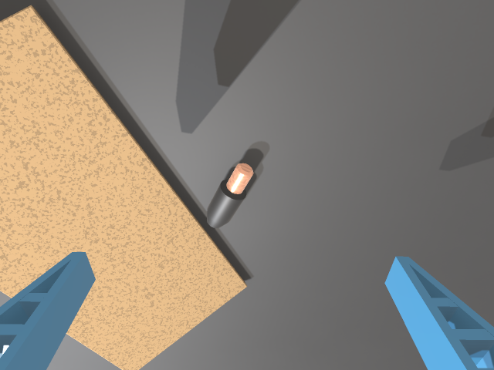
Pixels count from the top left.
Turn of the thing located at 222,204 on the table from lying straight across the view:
65 degrees
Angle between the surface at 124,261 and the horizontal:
33 degrees
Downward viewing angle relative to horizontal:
53 degrees
